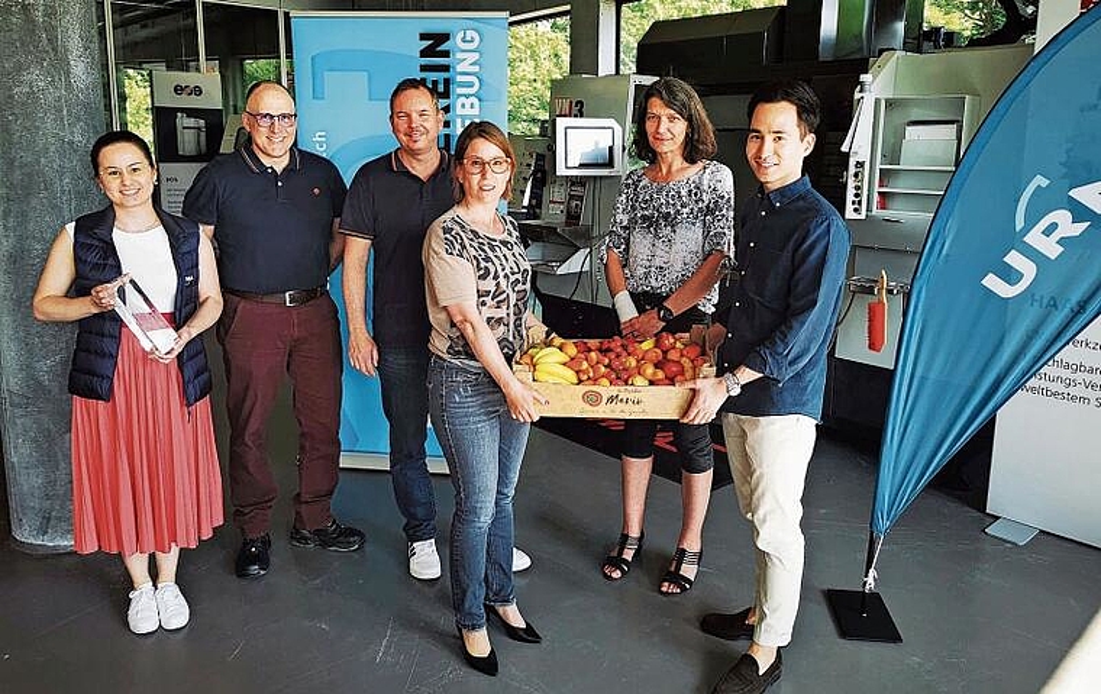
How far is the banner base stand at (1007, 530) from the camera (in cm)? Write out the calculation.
Opposite edges: (988, 524), (1031, 539)
Real span ≈ 18.4 cm
Apparent span = √((1031 − 988)² + (539 − 524)²) = 46 px
Focal length ≈ 910 px
Distance from the camera = focal length × real span / apparent span = 910 × 18.4 / 46 = 364.0 cm
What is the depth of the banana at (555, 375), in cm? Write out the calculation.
Opposite edges: (533, 372), (576, 375)
Real span ≈ 12.0 cm
Apparent span = √((576 − 533)² + (375 − 372)²) = 43 px
Distance from the camera = focal length × real span / apparent span = 910 × 12.0 / 43 = 254.0 cm
